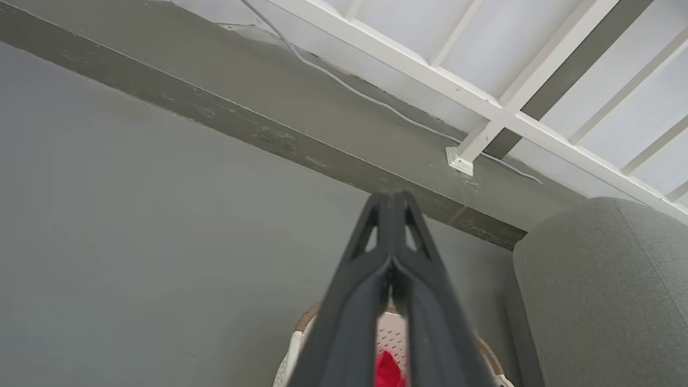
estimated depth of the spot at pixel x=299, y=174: 75 centimetres
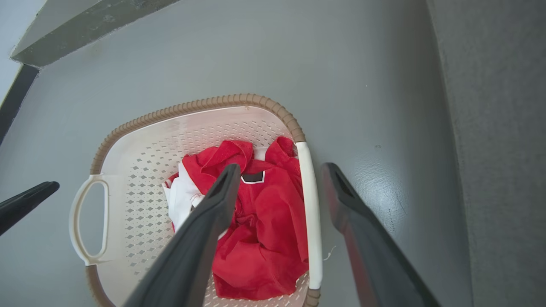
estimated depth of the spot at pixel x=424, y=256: 24 centimetres
